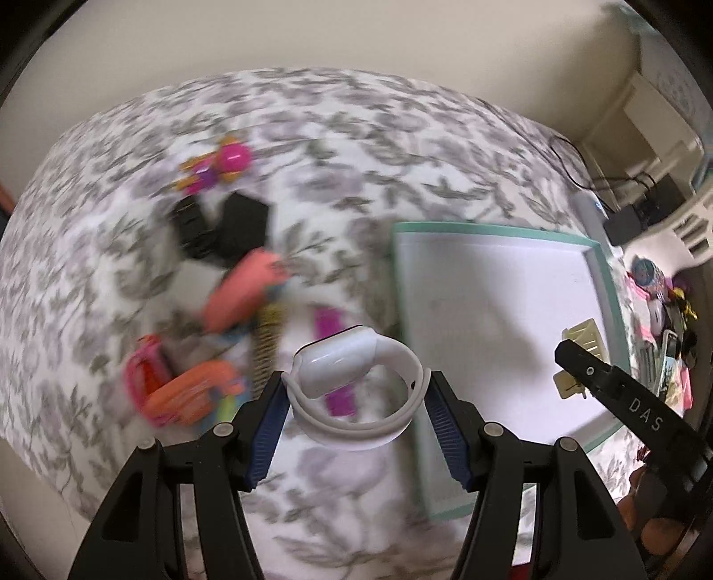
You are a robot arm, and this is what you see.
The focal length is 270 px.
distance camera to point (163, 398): 13.8 cm
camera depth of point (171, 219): 20.1 cm
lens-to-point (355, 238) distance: 23.6 cm
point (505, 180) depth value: 28.5 cm
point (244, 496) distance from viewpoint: 16.2 cm
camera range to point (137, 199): 22.6 cm
